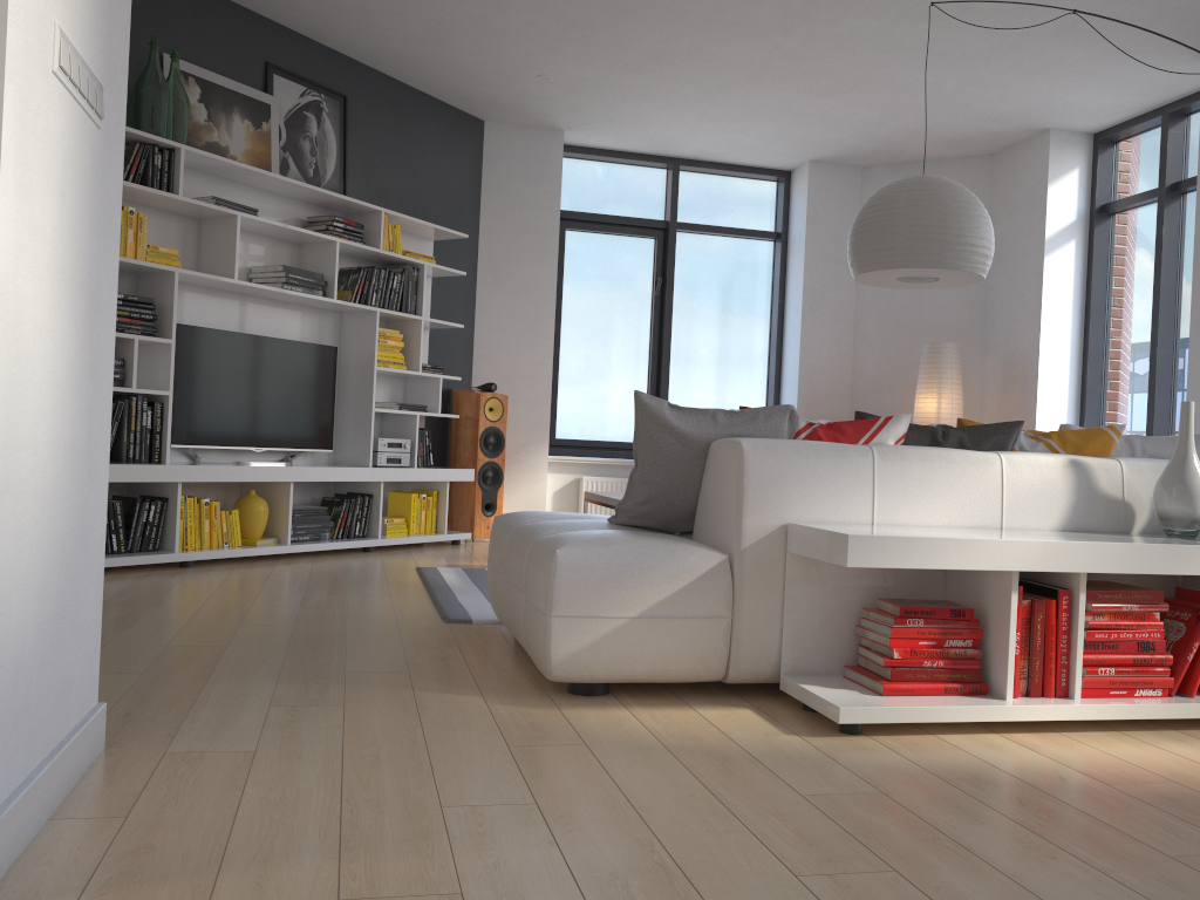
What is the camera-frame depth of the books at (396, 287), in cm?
658.9
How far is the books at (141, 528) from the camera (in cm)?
496.1
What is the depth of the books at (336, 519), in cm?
603.2
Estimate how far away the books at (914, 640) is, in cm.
282.4
